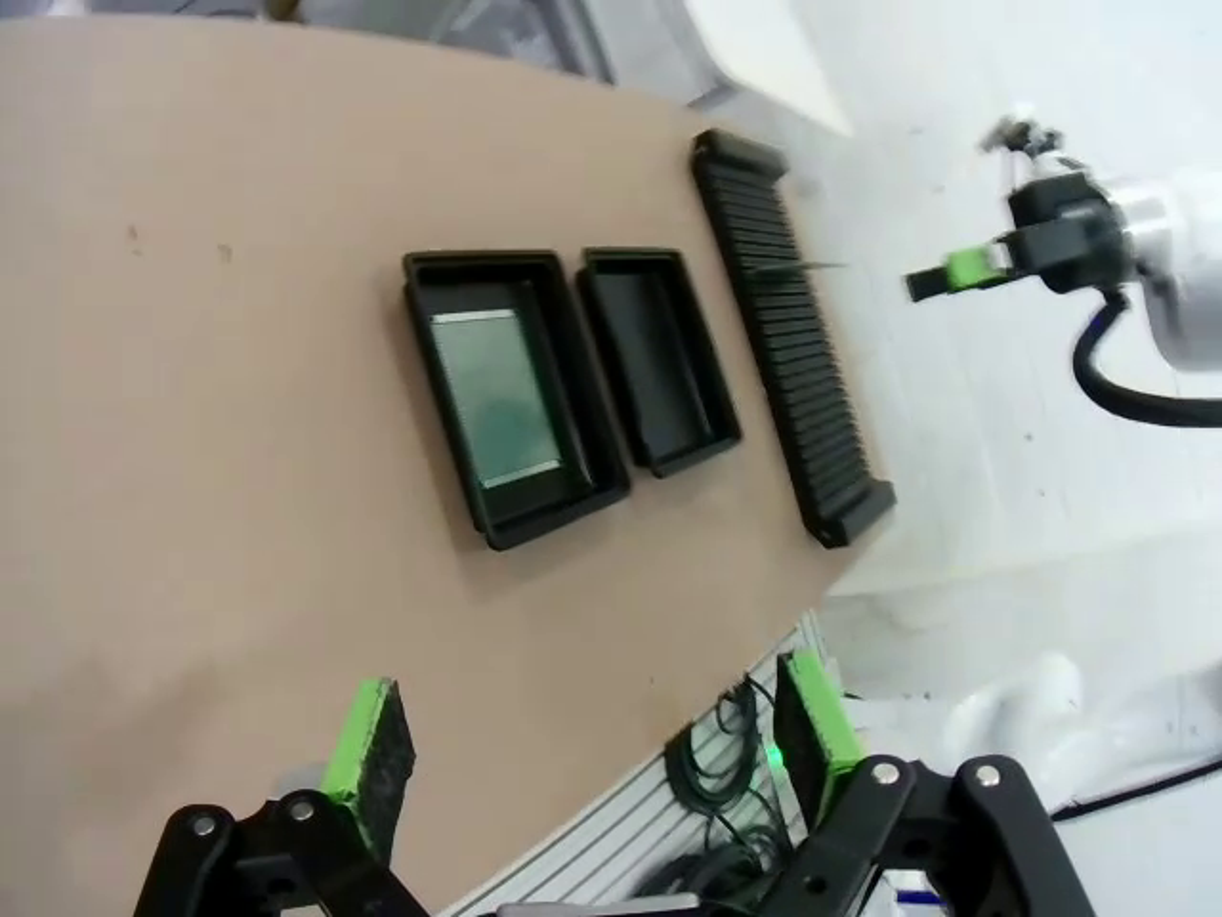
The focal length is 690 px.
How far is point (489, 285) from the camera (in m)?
0.48
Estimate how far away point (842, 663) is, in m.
2.04
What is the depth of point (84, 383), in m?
0.27
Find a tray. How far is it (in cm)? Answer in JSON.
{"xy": [493, 316], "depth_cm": 47.6}
